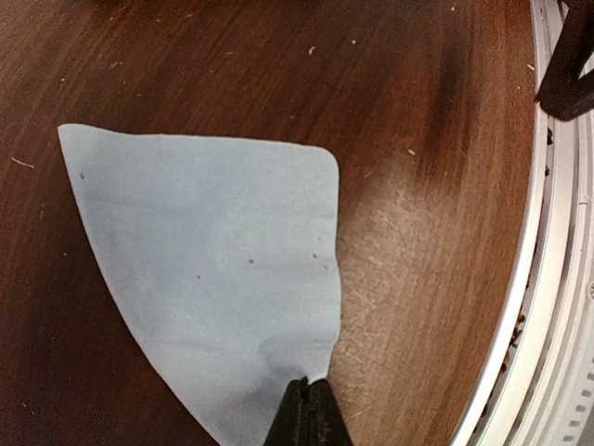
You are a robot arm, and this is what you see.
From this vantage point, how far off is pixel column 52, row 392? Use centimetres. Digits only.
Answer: 9.4
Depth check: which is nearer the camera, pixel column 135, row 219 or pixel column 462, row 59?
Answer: pixel column 135, row 219
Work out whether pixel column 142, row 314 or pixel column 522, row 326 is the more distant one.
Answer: pixel column 522, row 326
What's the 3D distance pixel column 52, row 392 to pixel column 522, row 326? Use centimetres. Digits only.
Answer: 22.8
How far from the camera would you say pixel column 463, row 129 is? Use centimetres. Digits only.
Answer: 13.8
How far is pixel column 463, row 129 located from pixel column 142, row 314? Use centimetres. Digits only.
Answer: 16.7
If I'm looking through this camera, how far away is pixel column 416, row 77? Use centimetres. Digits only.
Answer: 13.8
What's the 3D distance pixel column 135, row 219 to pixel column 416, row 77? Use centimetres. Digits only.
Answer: 14.5
